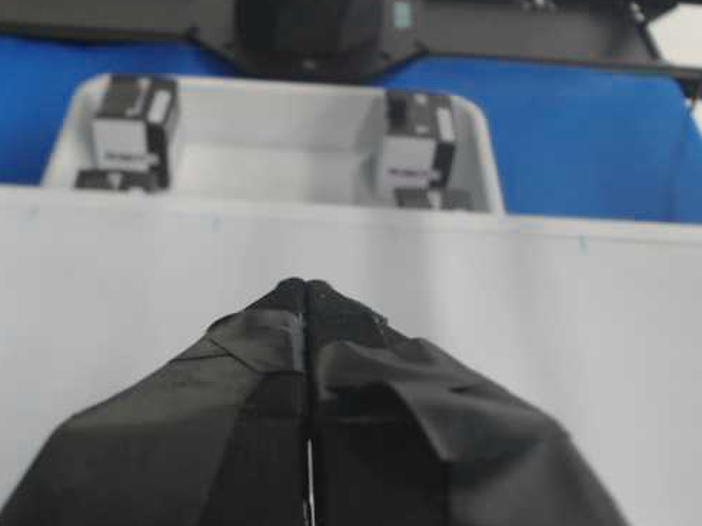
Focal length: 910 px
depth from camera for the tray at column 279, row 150 about 63.1 cm
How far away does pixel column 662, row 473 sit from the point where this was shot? about 39.9 cm
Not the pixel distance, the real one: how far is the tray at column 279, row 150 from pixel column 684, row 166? about 28.2 cm
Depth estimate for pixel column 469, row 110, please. about 61.6 cm
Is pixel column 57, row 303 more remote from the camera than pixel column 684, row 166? no
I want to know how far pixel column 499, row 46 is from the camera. about 73.5 cm
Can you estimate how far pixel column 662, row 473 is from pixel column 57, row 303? about 28.7 cm
